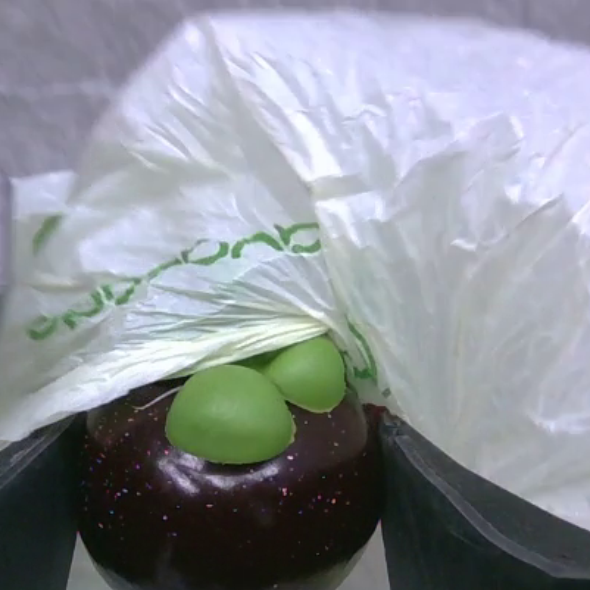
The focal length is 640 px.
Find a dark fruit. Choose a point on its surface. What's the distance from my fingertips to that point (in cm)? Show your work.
Where the fingertips would meet: pixel (231, 429), depth ≈ 14.9 cm
Dark fruit: pixel (224, 543), depth ≈ 11.0 cm
Ahead = object depth − fingertip depth = 11.0 − 14.9 = -3.9 cm
Right of the fingertips ≈ 0.0 cm
Down from the fingertips ≈ 1.5 cm
Total distance = √(ahead² + right² + down²) = √((-3.9)² + 0.0² + 1.5²) = 4.2 cm
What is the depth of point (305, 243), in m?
0.139
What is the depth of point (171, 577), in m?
0.112
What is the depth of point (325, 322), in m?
0.135
